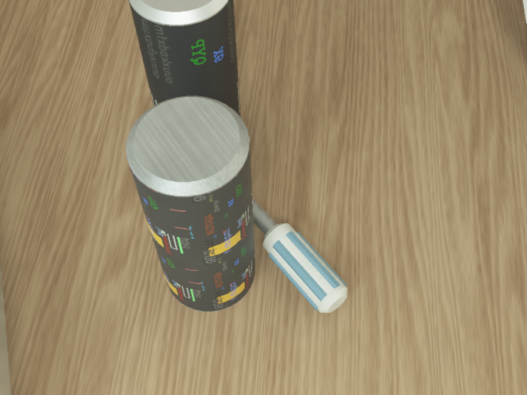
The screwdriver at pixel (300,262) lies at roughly 37.8 centimetres from the camera.
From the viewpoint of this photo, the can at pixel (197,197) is 27.5 centimetres away.
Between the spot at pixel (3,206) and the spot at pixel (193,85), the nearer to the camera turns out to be the spot at pixel (193,85).
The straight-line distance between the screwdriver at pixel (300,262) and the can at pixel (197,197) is 11.9 centimetres.
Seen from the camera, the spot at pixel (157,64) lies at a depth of 35.4 centimetres.
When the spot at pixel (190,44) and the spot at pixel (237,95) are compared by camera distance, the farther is the spot at pixel (237,95).
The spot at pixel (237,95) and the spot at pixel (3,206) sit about 16.5 centimetres from each other.
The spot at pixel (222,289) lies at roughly 35.8 centimetres from the camera.
